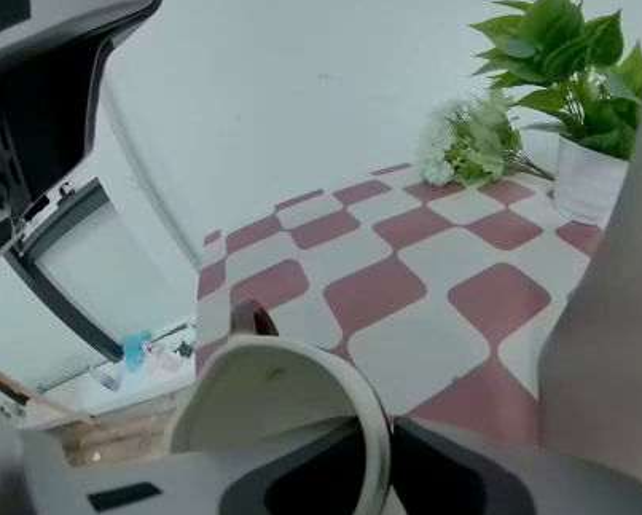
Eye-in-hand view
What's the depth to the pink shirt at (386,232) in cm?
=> Pink shirt not visible
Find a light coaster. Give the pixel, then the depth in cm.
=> No light coaster in view
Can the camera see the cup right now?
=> Yes
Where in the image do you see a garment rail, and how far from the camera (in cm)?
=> No garment rail visible
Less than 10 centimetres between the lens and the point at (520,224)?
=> No
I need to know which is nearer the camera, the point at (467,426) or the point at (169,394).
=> point at (467,426)
